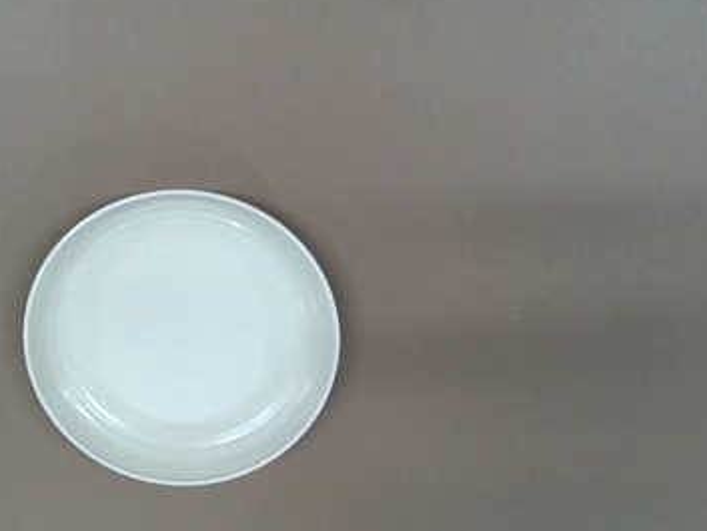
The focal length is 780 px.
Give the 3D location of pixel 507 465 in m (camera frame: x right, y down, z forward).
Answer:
(0.106, 0.140, 0.555)

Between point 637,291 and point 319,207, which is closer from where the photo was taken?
point 319,207

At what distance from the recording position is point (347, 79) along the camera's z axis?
474 mm

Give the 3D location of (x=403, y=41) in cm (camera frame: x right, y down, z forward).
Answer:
(2.9, -13.4, 47.3)

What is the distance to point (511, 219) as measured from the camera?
510mm

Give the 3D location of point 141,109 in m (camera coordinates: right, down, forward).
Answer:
(-0.129, -0.095, 0.462)

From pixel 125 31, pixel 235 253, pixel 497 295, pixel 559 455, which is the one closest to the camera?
pixel 125 31

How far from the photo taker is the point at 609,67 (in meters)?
0.494

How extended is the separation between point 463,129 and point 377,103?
0.184ft

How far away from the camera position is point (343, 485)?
54.4cm

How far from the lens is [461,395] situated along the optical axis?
537 mm

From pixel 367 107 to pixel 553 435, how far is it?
0.261m

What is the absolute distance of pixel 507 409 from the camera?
0.543 m

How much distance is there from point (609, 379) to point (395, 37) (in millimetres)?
271

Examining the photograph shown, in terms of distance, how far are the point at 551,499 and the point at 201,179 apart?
333mm

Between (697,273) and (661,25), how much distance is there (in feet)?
0.530

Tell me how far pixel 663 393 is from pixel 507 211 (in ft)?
0.569

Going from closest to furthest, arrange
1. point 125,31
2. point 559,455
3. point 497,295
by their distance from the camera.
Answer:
point 125,31 < point 497,295 < point 559,455

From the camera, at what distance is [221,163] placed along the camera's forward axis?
477 millimetres

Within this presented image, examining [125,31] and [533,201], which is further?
[533,201]

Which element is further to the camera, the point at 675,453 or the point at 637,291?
the point at 675,453

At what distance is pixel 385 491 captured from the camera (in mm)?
549

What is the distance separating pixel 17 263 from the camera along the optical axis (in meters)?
0.474
